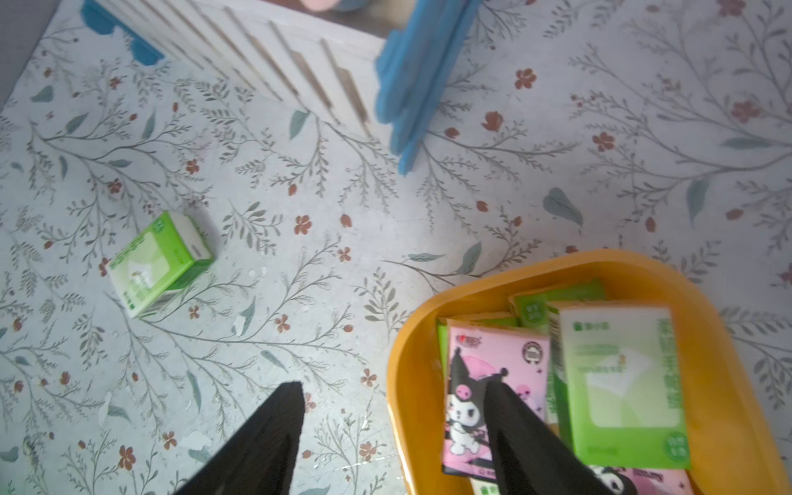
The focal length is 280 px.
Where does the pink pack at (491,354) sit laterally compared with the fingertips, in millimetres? 52 mm right, roughly.
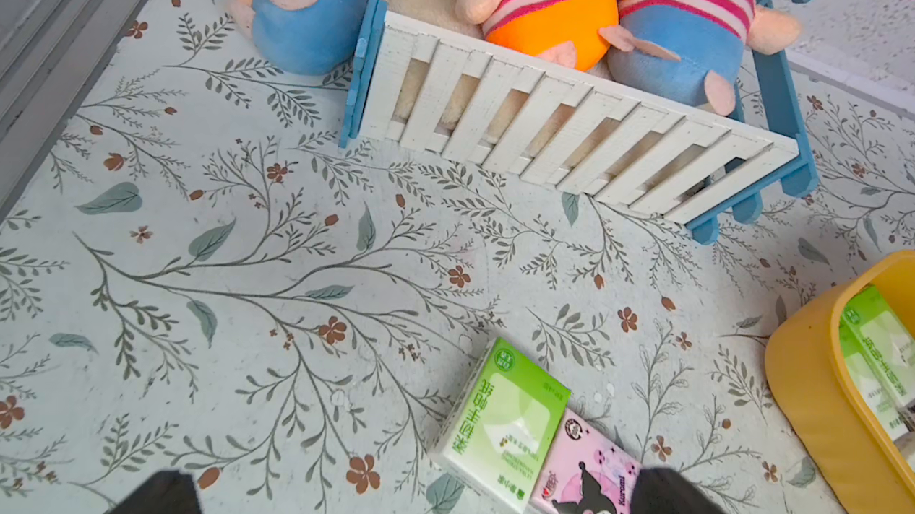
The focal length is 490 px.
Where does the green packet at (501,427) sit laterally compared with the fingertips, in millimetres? 41 mm right, roughly.
